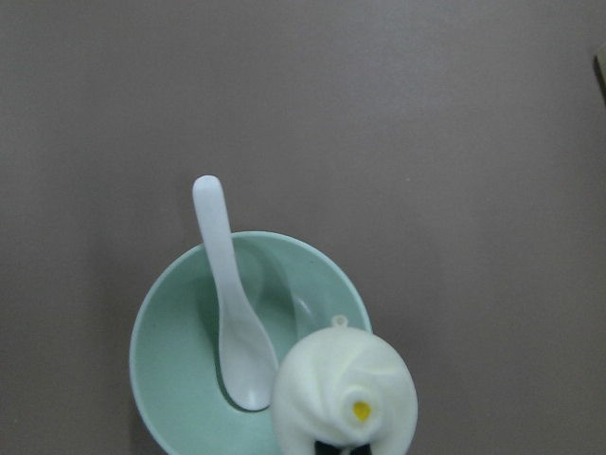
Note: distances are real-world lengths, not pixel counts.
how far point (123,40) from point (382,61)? 20.9 centimetres.
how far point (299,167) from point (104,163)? 14.6 centimetres.
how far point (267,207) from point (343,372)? 18.9 centimetres.
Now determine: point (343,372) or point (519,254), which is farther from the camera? Point (519,254).
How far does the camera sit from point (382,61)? 34.4 centimetres.
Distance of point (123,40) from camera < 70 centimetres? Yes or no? Yes.
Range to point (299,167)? 32.3 centimetres.
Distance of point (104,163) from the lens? 32.8 centimetres.
